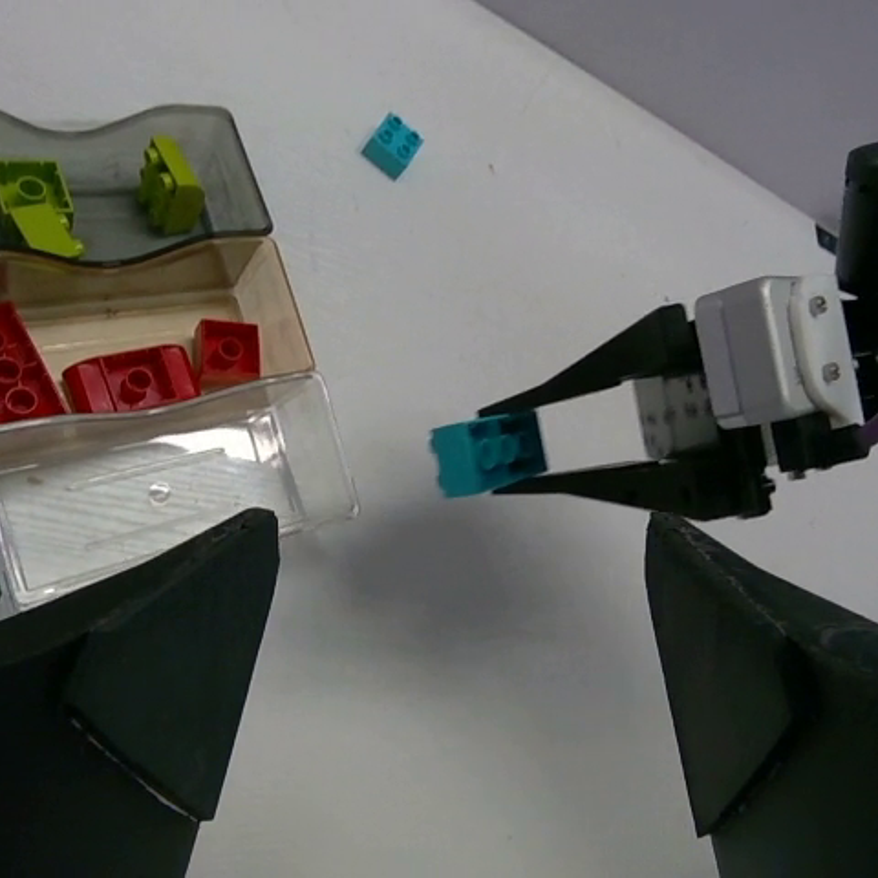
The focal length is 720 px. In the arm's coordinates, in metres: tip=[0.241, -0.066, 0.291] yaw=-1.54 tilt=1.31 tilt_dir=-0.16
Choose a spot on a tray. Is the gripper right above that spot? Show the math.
Tray: at (81, 494)
Going straight down, the gripper lands at: (160, 635)
Error right in the picture ≈ -0.049 m
Error up in the picture ≈ 0.067 m
Picture right, in the arm's axes = (cos(yaw), sin(yaw)) = (cos(-1.54), sin(-1.54)) = (0.031, -1.000)
Picture up, in the arm's axes = (-sin(yaw), cos(yaw)) = (1.000, 0.031)
Move = error right * picture right + error up * picture up = -0.049 * (0.031, -1.000) + 0.067 * (1.000, 0.031) = (0.065, 0.051) m
New position = tip + move = (0.241, -0.066) + (0.065, 0.051) = (0.306, -0.015) m
Length of the move = sqrt(0.065^2 + 0.051^2) = 0.083 m
Lined up (within 0.02 m)? 0.083 >= 0.02, so no
